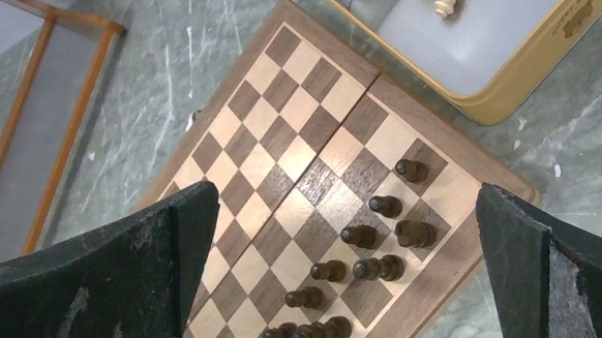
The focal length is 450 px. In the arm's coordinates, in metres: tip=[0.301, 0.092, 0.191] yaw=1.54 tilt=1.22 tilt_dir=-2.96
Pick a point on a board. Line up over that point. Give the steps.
Board: at (302, 133)
Where the gripper would land: (490, 236)
Gap right in the image ~ -0.140 m
Gap up in the image ~ 0.087 m
Image right, in the arm's axes = (cos(yaw), sin(yaw)) = (cos(1.54), sin(1.54)) = (0.031, 1.000)
Image up, in the arm's axes = (-sin(yaw), cos(yaw)) = (-1.000, 0.031)
Move = gap right * image right + gap up * image up = -0.140 * (0.031, 1.000) + 0.087 * (-1.000, 0.031) = (-0.091, -0.137) m
Target = tip + move = (0.301, 0.092) + (-0.091, -0.137) = (0.210, -0.045) m
Length of the move = sqrt((-0.091)**2 + (-0.137)**2) = 0.164 m
Lined up already (within 0.02 m)? 0.164 >= 0.02, so no
